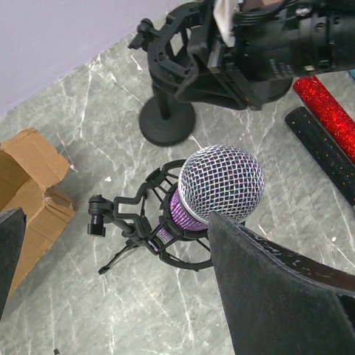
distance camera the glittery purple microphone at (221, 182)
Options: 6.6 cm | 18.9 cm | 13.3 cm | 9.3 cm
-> 18.9 cm
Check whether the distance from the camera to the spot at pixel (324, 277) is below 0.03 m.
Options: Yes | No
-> No
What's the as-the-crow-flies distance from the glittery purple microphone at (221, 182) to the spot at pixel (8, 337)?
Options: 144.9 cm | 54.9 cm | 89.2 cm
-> 54.9 cm
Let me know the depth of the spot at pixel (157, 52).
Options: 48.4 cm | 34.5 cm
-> 34.5 cm
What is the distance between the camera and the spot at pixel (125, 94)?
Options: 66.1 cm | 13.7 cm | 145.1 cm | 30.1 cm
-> 66.1 cm
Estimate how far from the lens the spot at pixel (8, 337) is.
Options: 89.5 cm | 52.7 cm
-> 52.7 cm
